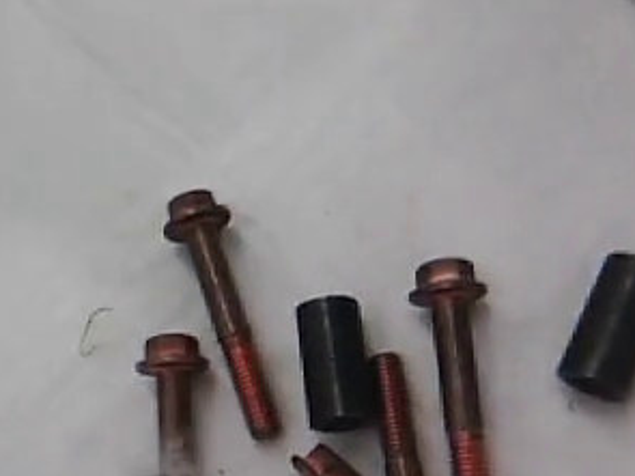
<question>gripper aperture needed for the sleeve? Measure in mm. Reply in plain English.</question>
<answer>The real-world width of the sleeve is close to 18 mm.</answer>
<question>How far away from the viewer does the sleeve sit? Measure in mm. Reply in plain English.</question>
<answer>The distance from the camera to the sleeve is 277 mm.</answer>
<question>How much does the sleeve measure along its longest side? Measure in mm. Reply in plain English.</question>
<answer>The real-world length of the sleeve comes to approximately 37 mm.</answer>
